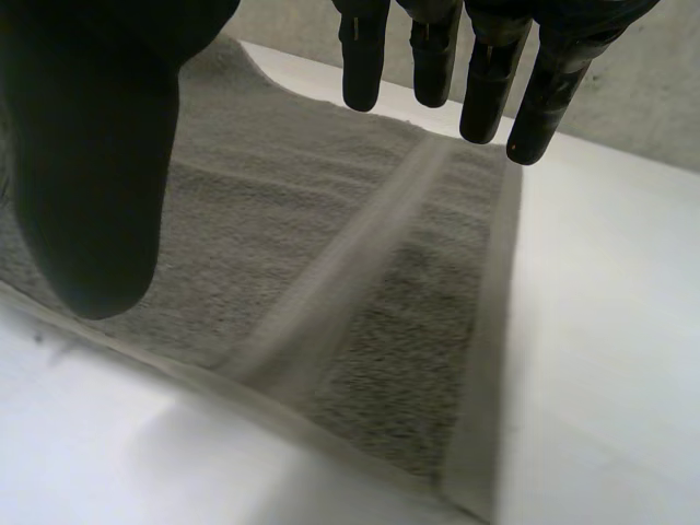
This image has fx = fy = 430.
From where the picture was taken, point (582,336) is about 21.8 centimetres away.
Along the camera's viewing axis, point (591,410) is 18.2 centimetres out.
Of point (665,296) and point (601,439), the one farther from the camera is point (665,296).
